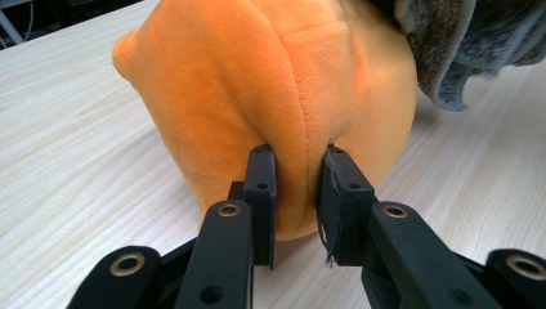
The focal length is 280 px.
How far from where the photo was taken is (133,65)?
0.118m

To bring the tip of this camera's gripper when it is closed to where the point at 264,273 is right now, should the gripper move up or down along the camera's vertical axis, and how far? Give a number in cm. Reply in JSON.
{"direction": "down", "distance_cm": 5.0}

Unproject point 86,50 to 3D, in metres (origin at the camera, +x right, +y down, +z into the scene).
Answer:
(-0.188, -0.105, 0.280)

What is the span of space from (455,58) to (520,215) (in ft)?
0.307

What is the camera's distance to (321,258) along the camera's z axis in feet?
0.453

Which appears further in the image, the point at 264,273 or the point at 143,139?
the point at 143,139

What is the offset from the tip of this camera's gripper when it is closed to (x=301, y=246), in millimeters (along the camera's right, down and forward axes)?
(5, 39, 29)

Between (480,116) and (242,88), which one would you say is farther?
(480,116)

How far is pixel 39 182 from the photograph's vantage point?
172mm

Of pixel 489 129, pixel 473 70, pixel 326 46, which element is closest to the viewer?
pixel 326 46

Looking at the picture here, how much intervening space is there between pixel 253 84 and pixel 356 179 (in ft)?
0.139

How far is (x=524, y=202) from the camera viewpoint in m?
0.155

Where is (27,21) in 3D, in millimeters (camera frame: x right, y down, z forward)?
(-1261, -686, 1429)

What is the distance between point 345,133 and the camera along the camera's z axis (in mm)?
102

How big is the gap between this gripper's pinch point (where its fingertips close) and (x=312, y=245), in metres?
0.049

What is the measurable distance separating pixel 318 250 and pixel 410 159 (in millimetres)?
87

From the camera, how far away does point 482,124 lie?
0.644ft

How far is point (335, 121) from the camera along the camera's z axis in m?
0.095

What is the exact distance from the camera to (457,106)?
17.5 centimetres

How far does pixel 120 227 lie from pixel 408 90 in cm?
16.0

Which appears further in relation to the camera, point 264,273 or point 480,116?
point 480,116

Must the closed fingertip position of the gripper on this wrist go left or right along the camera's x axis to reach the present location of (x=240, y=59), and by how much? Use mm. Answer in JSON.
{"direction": "left", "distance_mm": 20}

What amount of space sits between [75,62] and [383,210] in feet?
1.022

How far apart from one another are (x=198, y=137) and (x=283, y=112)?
0.114 ft

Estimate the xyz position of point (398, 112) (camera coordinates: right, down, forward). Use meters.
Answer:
(0.052, -0.017, 0.116)

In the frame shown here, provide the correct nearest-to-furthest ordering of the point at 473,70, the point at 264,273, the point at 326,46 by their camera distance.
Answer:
the point at 326,46
the point at 264,273
the point at 473,70

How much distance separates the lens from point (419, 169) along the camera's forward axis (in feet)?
0.565
